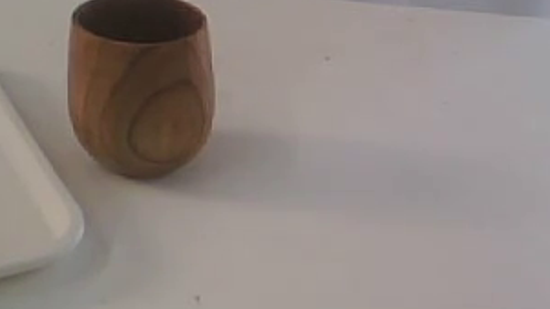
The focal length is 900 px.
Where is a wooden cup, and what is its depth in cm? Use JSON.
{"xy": [139, 81], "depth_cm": 46.3}
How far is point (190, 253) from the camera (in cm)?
43.9
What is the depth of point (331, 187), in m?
0.50
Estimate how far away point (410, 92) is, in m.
0.61
